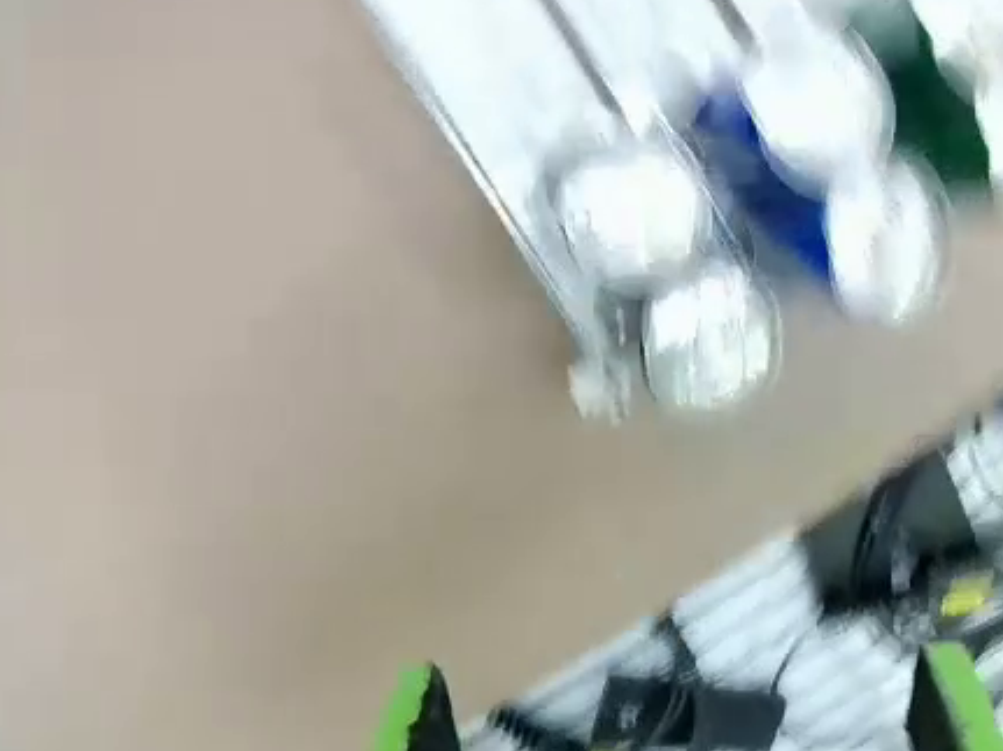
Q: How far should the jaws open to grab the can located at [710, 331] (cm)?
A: Around 5.4 cm.
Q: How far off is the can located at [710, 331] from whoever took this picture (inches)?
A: Around 11.7 in.
